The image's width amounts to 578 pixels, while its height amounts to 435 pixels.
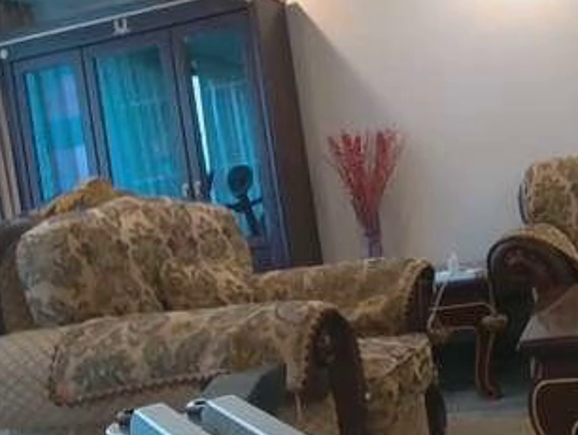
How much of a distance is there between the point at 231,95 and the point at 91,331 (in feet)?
7.546

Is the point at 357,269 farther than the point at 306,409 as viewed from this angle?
Yes

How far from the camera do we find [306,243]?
398.6 centimetres

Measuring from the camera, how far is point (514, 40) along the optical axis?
369.6cm

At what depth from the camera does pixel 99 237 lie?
2042 millimetres

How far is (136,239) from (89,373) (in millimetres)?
532

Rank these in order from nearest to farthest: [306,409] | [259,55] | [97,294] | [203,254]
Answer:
[306,409] < [97,294] < [203,254] < [259,55]

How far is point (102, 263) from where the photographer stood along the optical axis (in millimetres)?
2010

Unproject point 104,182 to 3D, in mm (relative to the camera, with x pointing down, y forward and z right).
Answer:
(-106, 2388, -543)

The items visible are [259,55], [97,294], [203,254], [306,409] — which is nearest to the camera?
[306,409]

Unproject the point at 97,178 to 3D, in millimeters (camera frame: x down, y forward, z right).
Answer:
(-118, 2409, -570)

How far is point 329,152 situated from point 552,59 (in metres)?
1.285

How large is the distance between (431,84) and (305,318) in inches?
101.28

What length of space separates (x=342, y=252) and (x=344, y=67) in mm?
1004

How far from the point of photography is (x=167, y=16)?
3.963 m

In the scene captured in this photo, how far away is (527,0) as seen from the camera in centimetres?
366.2

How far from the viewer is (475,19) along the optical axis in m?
3.773

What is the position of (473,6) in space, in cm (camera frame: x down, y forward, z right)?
(-109.6, 377.5, 95.6)

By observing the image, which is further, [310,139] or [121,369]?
[310,139]

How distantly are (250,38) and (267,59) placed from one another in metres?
0.133

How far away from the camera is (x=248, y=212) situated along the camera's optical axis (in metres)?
3.910

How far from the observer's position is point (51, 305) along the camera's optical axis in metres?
1.917
